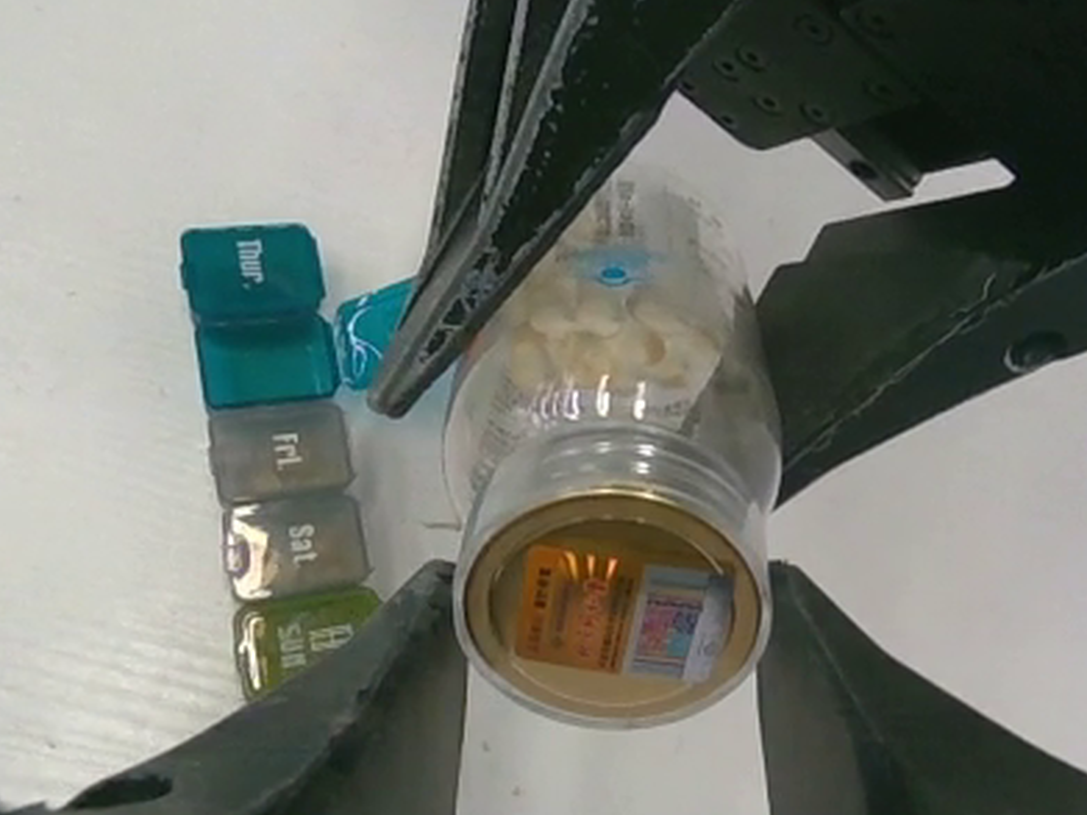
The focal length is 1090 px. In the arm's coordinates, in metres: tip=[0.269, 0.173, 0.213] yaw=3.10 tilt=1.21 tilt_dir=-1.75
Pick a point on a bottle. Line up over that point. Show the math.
Bottle: at (613, 457)
Going straight down, the gripper lands at: (616, 592)
Gap right in the picture ≈ -0.009 m
Gap up in the picture ≈ 0.012 m
Picture right, in the arm's axes = (cos(yaw), sin(yaw)) = (cos(3.10), sin(3.10)) = (-0.999, 0.042)
Picture up, in the arm's axes = (-sin(yaw), cos(yaw)) = (-0.042, -0.999)
Move = gap right × picture right + gap up × picture up = -0.009 × (-0.999, 0.042) + 0.012 × (-0.042, -0.999) = (0.008, -0.012) m
Goal = tip + move = (0.269, 0.173) + (0.008, -0.012) = (0.277, 0.161) m
Distance to move = √(0.008² + (-0.012)²) = 0.014 m
Lined up to begin with (within 0.02 m)? 0.014 < 0.02, so yes
